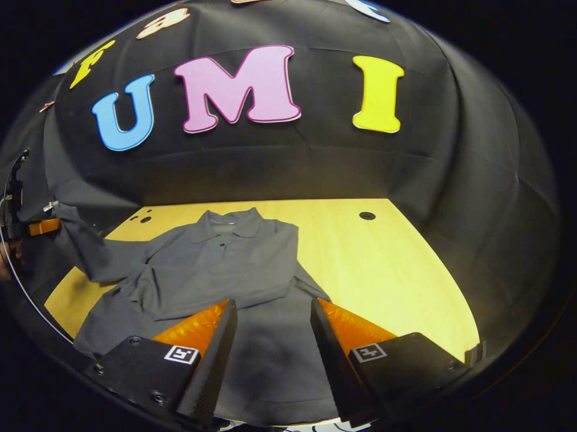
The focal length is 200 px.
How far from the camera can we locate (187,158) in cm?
58.5

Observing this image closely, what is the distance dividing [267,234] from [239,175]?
11.01 inches

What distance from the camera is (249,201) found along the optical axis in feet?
2.426

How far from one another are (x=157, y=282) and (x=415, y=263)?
60.5cm

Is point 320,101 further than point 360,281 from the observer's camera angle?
Yes

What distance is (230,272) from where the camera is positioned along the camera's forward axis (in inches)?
15.22

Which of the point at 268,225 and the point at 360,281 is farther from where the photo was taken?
the point at 268,225

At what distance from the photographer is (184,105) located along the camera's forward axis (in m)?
0.445

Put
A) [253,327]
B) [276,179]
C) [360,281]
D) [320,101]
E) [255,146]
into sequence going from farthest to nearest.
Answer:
[276,179] > [255,146] > [320,101] > [360,281] > [253,327]

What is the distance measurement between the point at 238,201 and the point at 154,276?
469mm

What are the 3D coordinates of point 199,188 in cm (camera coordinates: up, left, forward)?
(12.4, 34.6, 69.0)

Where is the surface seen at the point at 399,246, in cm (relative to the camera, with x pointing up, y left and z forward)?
(-8.9, -30.3, 45.3)

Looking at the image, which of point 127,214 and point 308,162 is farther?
point 127,214

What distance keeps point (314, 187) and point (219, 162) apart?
35.3cm

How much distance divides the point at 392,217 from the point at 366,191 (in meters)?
0.162

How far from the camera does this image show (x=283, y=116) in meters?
0.498

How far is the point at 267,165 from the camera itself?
0.627 metres

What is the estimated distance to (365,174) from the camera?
25.51 inches

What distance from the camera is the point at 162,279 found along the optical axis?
1.139 ft

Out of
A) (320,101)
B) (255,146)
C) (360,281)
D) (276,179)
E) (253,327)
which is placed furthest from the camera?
(276,179)

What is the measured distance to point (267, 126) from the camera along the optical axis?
20.58 inches

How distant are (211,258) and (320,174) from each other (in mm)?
465

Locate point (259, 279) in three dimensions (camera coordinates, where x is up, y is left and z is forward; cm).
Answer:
(-13.9, 5.3, 35.2)
